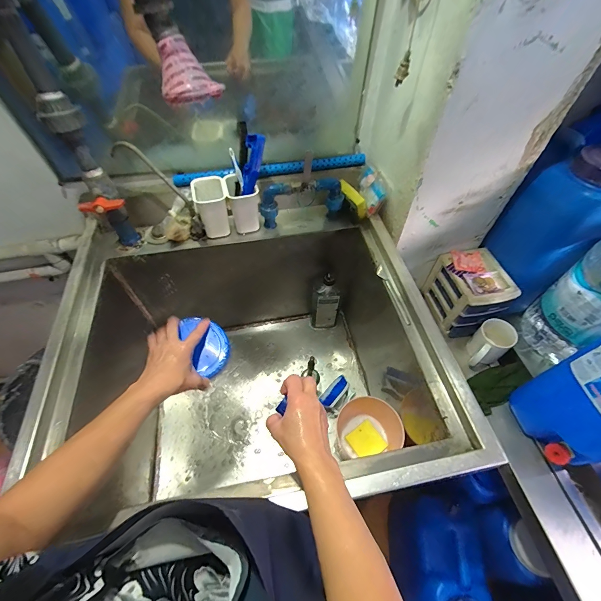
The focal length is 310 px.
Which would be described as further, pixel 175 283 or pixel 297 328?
pixel 297 328

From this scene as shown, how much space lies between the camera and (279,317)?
1.09 metres

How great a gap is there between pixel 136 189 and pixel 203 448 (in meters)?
0.71

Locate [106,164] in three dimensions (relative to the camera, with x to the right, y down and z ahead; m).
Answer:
(-0.416, -0.292, 0.663)

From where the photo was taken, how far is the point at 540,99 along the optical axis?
536mm

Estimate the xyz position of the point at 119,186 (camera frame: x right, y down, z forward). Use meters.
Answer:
(-0.448, -0.282, 0.766)

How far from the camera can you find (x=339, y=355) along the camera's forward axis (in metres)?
1.02

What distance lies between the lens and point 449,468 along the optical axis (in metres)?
0.45

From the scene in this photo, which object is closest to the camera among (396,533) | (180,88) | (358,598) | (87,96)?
(358,598)

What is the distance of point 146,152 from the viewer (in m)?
0.70

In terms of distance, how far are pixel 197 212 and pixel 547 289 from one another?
0.88m

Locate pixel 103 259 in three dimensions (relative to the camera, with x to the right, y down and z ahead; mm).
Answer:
(-461, -95, 726)

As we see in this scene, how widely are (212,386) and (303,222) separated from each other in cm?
55.7

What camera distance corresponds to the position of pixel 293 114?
739 millimetres

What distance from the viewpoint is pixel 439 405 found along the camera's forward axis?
1.727ft

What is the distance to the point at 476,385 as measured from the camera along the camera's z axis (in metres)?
0.75

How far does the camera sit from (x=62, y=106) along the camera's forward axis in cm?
52.5

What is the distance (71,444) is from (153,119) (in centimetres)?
68.9

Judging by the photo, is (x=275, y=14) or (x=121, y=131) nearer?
(x=121, y=131)

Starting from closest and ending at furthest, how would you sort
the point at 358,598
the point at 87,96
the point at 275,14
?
the point at 358,598 < the point at 87,96 < the point at 275,14

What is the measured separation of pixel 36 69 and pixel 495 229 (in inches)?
41.83

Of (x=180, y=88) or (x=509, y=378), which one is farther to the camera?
(x=509, y=378)

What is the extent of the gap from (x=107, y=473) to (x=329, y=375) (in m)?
0.67
